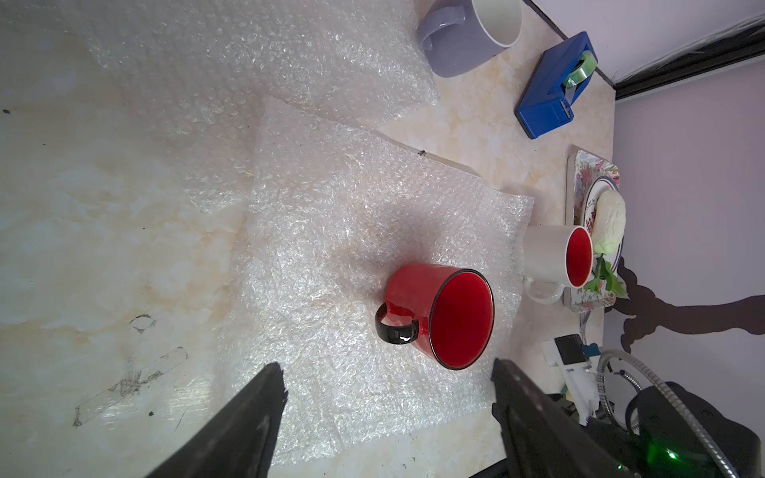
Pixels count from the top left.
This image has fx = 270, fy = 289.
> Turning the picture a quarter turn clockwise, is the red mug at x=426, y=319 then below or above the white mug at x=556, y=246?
Above
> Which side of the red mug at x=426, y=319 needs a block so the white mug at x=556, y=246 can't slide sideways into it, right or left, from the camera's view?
Right
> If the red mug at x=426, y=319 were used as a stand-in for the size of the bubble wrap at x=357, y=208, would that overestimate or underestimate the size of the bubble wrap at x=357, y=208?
Underestimate
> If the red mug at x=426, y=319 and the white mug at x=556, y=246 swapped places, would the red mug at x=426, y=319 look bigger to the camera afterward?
No
